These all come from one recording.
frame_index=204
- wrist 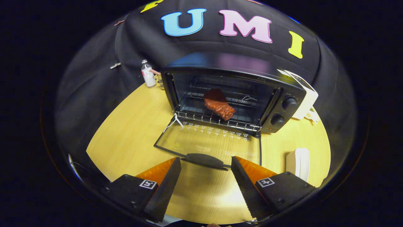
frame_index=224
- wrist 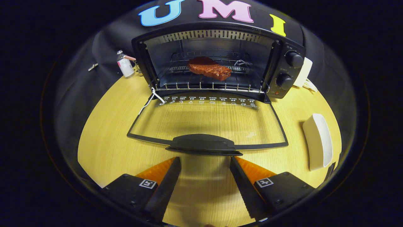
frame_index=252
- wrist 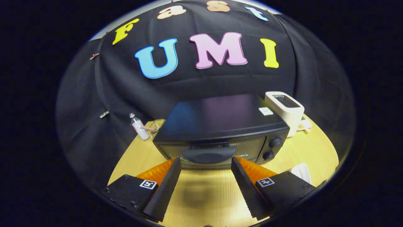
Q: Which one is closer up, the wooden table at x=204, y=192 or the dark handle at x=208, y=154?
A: the dark handle
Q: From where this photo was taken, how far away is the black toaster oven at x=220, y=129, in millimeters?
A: 215 millimetres
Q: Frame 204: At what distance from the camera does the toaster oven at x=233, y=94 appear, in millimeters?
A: 339 millimetres
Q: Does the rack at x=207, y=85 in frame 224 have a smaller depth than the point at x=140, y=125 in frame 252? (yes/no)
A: yes
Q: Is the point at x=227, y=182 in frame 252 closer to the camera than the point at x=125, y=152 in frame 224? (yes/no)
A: no
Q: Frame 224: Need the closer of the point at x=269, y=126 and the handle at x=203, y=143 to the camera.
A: the handle at x=203, y=143
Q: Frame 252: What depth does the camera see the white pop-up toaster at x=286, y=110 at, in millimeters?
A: 286 millimetres
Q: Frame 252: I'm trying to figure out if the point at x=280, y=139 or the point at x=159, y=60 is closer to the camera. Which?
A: the point at x=280, y=139
